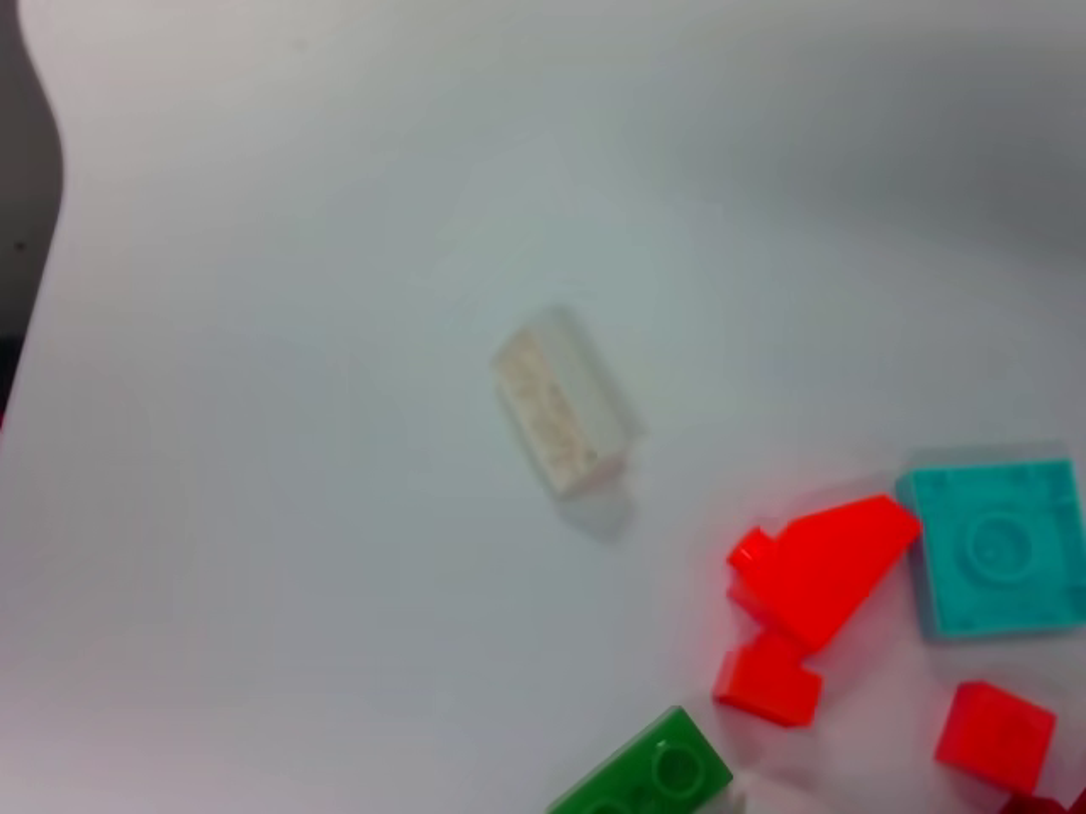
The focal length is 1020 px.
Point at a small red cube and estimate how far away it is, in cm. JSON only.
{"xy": [993, 733], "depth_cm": 18.6}
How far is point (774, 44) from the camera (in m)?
0.235
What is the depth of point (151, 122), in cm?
22.7
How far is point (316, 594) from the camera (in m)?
0.198
